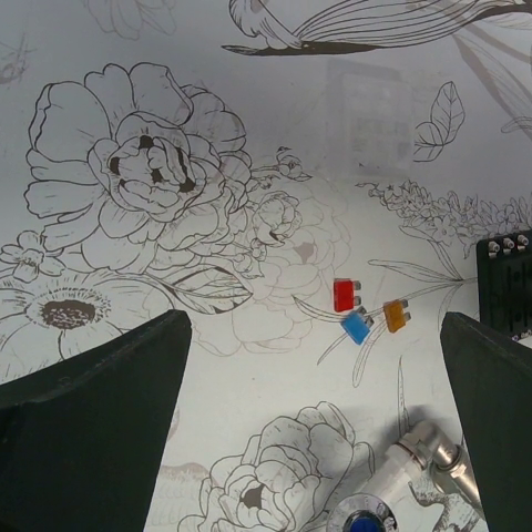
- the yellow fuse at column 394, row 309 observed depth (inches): 11
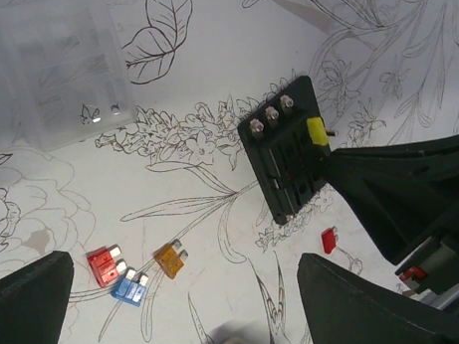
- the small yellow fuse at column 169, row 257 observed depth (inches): 9
